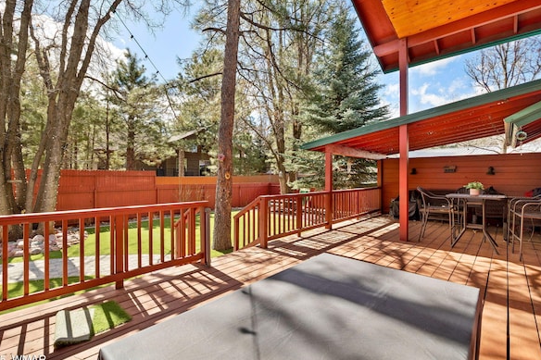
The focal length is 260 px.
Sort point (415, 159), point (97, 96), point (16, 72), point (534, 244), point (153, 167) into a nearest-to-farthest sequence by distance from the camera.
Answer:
point (534, 244) → point (16, 72) → point (415, 159) → point (97, 96) → point (153, 167)

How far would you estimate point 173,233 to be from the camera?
3446 mm

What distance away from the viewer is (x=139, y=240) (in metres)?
3.09

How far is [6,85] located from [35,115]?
3365 mm

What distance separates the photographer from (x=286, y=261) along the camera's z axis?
3.88m

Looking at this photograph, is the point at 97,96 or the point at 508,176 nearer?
the point at 508,176

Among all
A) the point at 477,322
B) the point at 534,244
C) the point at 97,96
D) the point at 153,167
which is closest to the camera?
the point at 477,322

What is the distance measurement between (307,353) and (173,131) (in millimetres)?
13404

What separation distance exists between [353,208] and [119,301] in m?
6.00

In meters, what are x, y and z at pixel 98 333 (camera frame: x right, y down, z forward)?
(-1.38, 1.23, 2.11)

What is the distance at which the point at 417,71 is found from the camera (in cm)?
1808

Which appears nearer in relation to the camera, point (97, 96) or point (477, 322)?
point (477, 322)

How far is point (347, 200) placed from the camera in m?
7.04

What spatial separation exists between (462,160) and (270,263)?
21.4 feet

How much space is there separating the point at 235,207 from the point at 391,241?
9638 millimetres

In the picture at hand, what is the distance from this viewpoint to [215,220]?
5784 mm

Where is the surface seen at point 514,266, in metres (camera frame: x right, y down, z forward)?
(3.31, 1.18, 3.62)

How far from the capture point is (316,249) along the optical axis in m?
4.54

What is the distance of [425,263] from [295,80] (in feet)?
20.4

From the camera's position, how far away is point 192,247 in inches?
152

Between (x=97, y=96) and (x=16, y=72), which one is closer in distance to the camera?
(x=16, y=72)

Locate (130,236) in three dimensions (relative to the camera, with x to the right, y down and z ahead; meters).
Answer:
(-4.00, 1.61, 7.50)

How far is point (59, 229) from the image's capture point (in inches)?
323
